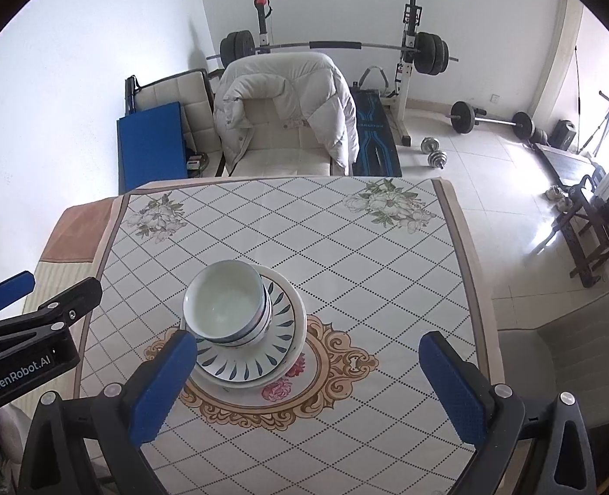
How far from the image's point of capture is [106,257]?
528 millimetres

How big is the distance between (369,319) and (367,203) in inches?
9.63

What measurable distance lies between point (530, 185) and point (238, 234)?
7.213 ft

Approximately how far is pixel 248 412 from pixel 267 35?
1.96 meters

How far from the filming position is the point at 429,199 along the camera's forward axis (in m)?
0.54

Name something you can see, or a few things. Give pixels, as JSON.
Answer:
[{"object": "grey chair", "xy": [570, 351]}]

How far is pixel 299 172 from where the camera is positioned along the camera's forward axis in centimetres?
103.9

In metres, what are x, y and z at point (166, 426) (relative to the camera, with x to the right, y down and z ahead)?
(-0.234, 0.300, 0.335)

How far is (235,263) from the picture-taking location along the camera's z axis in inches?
14.15

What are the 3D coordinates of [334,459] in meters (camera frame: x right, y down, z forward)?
(0.044, 0.312, 0.306)

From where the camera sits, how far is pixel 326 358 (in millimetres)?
393

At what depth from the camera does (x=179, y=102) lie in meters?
0.94

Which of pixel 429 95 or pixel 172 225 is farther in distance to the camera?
pixel 429 95

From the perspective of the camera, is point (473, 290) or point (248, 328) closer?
point (248, 328)

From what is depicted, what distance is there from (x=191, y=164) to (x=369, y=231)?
89.2cm

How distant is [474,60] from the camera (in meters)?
1.49

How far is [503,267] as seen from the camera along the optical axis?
1189 mm

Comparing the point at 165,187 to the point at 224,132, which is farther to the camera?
the point at 224,132
